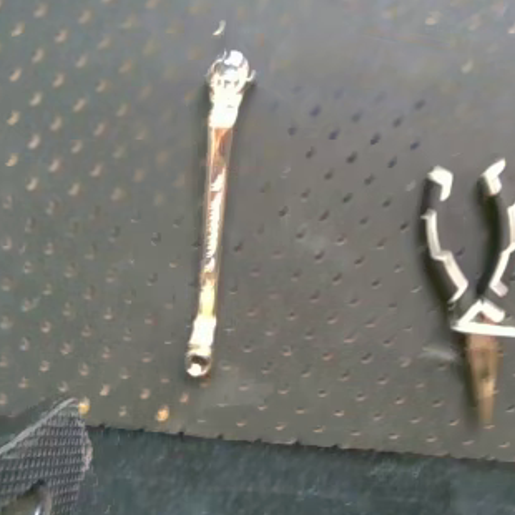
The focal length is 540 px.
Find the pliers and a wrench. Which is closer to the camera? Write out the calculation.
Pliers: pixel (482, 324), depth ~ 31.5 cm
Wrench: pixel (231, 75), depth ~ 28.5 cm
Depths: 28.5 < 31.5
Closer: wrench
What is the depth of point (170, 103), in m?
0.290
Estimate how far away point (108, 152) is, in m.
0.293
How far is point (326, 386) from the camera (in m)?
0.321
